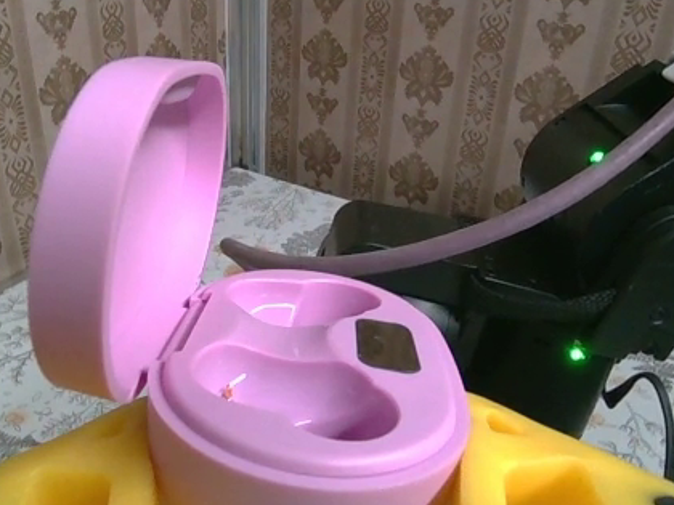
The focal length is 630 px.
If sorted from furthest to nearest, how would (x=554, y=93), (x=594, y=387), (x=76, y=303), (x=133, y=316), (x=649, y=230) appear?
(x=554, y=93), (x=594, y=387), (x=649, y=230), (x=133, y=316), (x=76, y=303)

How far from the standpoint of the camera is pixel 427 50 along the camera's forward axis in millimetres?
729

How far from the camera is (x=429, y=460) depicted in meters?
0.070

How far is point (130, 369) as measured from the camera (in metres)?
0.079

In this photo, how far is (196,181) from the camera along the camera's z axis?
10.8cm

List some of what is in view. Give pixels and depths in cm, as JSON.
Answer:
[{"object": "charging case", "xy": [310, 452], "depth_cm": 6.5}]

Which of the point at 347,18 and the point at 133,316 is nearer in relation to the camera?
the point at 133,316

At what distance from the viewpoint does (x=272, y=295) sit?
0.105 m

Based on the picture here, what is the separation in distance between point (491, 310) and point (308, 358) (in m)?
0.154

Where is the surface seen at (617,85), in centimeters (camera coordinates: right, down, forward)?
(10.6, -6.4, 24.1)

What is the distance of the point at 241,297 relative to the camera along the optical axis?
0.103m

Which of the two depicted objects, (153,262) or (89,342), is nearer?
(89,342)

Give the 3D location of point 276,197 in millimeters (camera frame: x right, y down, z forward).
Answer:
(-77, -70, 791)

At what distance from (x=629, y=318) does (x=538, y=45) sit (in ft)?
1.746

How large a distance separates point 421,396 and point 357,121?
76.5 centimetres

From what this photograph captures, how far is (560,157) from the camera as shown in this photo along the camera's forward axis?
23.8 cm

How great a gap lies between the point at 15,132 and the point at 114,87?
60.5cm

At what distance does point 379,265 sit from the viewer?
21.2 cm
